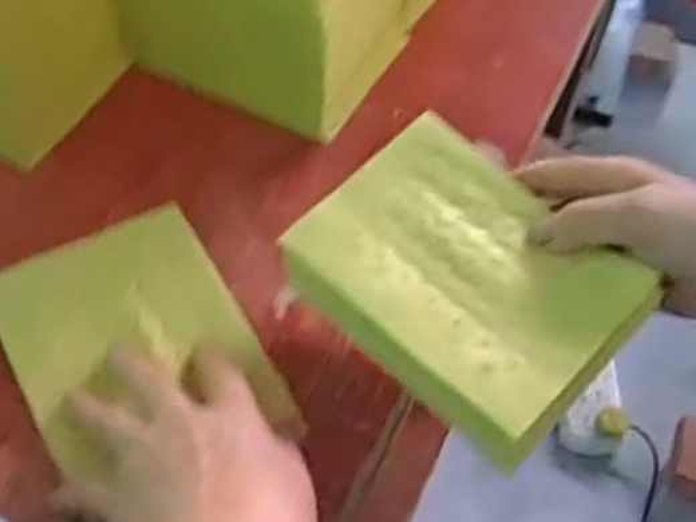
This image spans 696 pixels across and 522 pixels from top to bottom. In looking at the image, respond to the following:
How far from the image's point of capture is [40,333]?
0.502m

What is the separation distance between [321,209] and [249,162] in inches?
4.96

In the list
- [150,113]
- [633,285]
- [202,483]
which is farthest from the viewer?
[150,113]

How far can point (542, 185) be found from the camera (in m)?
0.505

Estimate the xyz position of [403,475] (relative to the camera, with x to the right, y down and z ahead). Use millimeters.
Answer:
(60, 232, 993)

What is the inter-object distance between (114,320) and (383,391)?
152 mm

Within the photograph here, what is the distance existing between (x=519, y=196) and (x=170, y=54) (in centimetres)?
25.4

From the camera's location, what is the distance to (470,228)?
489 mm

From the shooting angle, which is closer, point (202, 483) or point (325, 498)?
point (202, 483)

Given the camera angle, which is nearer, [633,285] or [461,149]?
[633,285]

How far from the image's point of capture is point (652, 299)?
46.8 cm

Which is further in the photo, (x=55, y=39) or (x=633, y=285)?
(x=55, y=39)

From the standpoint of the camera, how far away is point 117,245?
52.6 cm

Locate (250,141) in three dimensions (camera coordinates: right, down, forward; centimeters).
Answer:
(-6.4, -7.9, 60.3)

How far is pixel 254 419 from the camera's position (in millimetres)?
438

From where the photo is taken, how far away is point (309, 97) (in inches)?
23.16

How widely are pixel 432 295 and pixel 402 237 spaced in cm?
3.8

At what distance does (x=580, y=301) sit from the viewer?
1.530 ft

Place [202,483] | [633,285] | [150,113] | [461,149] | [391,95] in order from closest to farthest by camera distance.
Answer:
1. [202,483]
2. [633,285]
3. [461,149]
4. [150,113]
5. [391,95]

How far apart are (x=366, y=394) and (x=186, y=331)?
0.105m

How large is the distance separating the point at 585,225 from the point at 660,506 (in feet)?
3.428

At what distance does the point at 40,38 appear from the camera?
0.617 m

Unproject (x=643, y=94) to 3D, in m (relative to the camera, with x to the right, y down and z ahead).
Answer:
(0.592, -0.335, 1.853)
